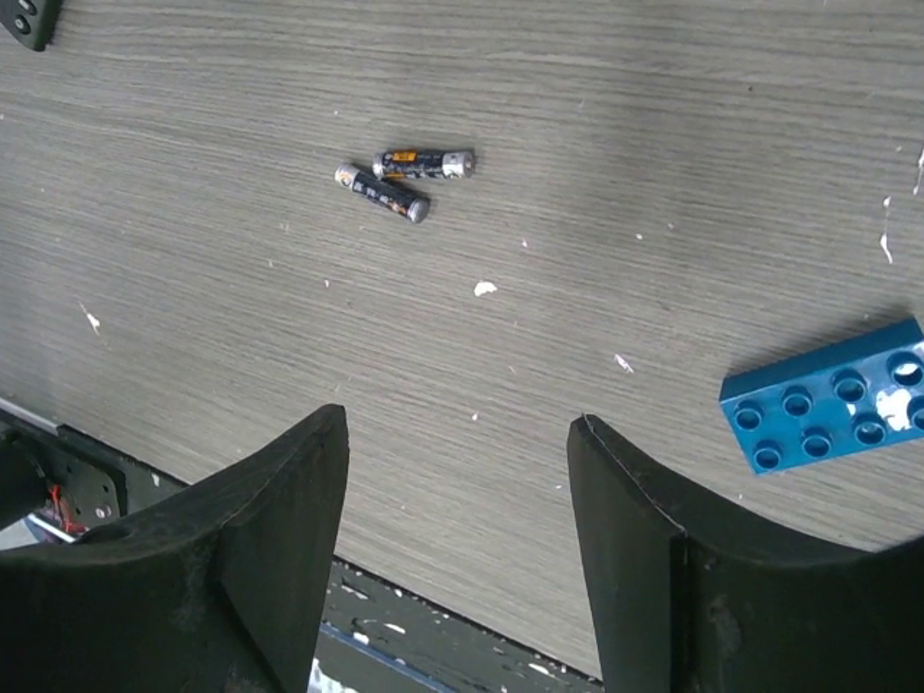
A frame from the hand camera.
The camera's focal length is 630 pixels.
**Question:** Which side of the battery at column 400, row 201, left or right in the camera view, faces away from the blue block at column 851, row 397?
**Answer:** left

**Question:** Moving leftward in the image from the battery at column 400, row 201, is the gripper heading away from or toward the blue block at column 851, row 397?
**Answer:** away from

